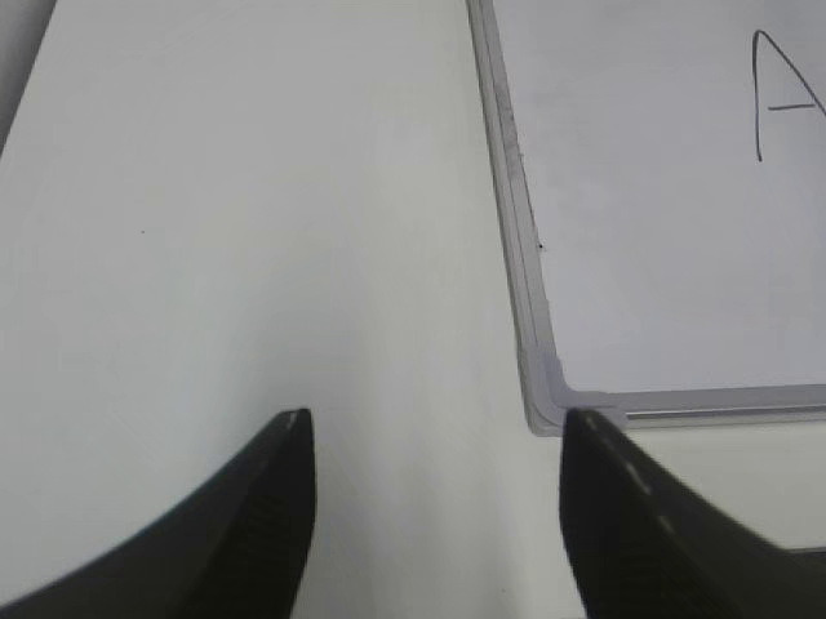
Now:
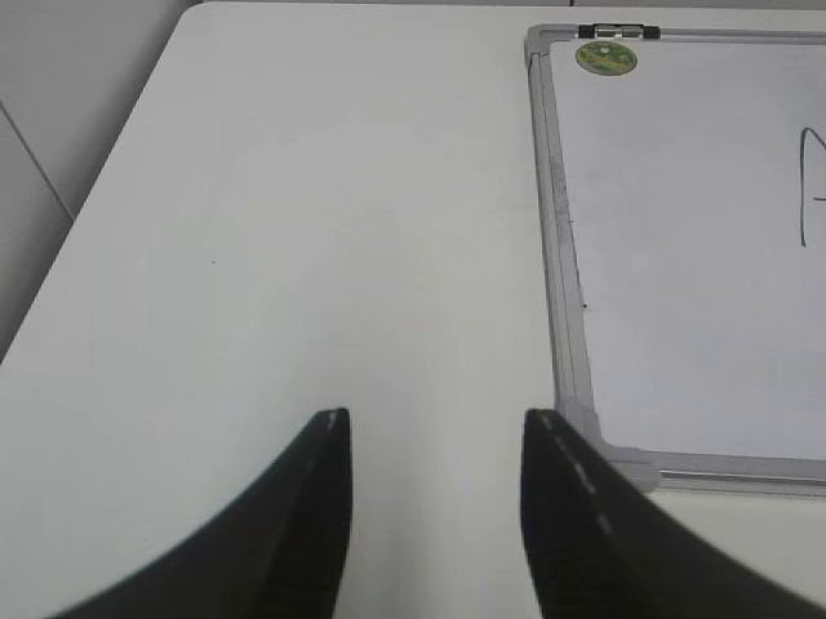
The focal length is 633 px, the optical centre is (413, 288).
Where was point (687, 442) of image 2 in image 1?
[651, 380]
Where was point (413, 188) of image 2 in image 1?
[351, 131]
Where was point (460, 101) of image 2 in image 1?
[393, 26]
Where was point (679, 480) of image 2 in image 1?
[645, 419]
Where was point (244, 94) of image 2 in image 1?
[153, 36]
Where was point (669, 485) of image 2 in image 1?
[635, 426]
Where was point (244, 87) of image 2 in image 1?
[152, 27]
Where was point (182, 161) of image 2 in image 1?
[91, 120]
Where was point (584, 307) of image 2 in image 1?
[540, 248]
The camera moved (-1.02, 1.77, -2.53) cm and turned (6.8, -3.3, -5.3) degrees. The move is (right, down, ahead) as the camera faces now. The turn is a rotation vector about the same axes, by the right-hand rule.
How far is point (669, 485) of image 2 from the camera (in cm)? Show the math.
Same point in image 1: (635, 426)
Lens distortion: small
Corrected for the turn = (635, 426) rotated by (-6.8, 3.3, 5.3) degrees = (668, 534)
Parallax in y = 534 - 485 = 49 px
Pixels from centre = 534 - 288 = 246 px
Depth = (focal length × move down - pixels from centre × move ahead) / parallax = (633 × 1.77 - 246 × (-2.53)) / 49 = (1120.41 - (-622.38)) / 49 = 1742.79 / 49 = 35.6 cm
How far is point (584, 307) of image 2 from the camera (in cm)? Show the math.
Same point in image 1: (540, 248)
Lens distortion: small
Corrected for the turn = (540, 248) rotated by (-6.8, 3.3, 5.3) degrees = (578, 337)
Parallax in y = 337 - 307 = 30 px
Pixels from centre = 337 - 288 = 49 px
Depth = (focal length × move down - pixels from centre × move ahead) / parallax = (633 × 1.77 - 49 × (-2.53)) / 30 = (1120.41 - (-123.97)) / 30 = 1244.38 / 30 = 41.5 cm
